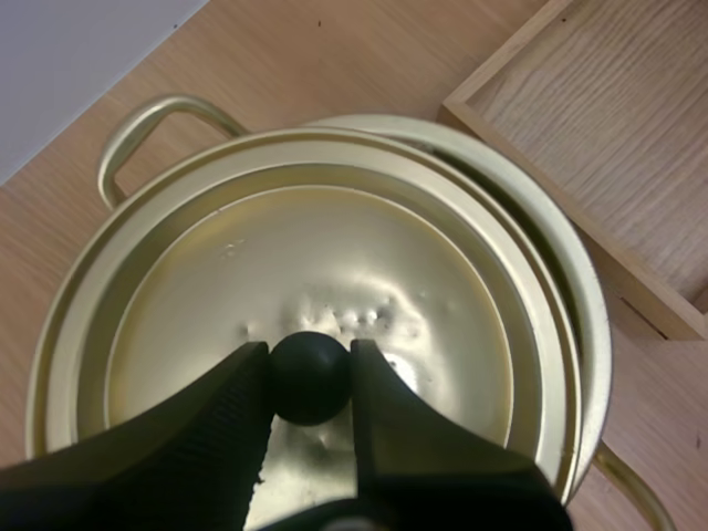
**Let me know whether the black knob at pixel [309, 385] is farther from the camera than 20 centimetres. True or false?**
false

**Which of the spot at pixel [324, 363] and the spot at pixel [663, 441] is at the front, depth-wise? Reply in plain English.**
It's the spot at pixel [324, 363].

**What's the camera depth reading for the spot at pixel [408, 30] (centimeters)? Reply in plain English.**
24.0 centimetres or so.

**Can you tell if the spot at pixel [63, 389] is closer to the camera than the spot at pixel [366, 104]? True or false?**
true

